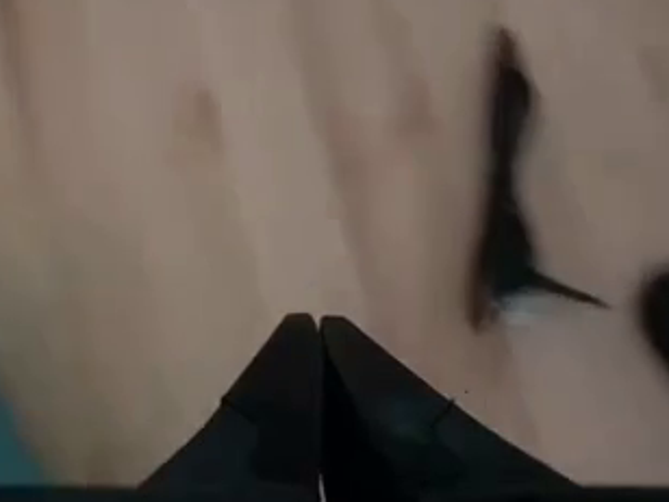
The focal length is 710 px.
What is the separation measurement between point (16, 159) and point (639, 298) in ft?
0.934

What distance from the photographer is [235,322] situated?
30.7cm

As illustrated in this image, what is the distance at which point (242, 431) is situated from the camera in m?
0.069

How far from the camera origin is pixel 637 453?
297mm

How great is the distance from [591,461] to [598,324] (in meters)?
0.055

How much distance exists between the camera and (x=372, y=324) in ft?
1.005

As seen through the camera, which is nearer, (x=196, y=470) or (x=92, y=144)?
(x=196, y=470)

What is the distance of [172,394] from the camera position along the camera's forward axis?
0.303 metres

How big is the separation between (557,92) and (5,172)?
25.6 centimetres

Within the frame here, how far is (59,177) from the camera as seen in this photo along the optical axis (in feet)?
1.044

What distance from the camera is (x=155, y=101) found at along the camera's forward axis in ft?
1.060

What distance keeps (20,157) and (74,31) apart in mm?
67

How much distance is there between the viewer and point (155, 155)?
319 mm

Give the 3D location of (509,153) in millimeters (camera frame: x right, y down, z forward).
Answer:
(75, -43, 317)

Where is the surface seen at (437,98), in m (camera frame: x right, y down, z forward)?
(0.045, -0.069, 0.322)

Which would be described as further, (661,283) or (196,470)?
(661,283)

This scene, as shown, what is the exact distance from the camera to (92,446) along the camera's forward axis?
30.0cm

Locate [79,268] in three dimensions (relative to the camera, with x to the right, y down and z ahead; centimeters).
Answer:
(-11.7, 0.8, 31.2)

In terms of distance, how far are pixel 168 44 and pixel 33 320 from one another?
0.144 metres

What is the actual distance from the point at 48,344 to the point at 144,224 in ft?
0.226
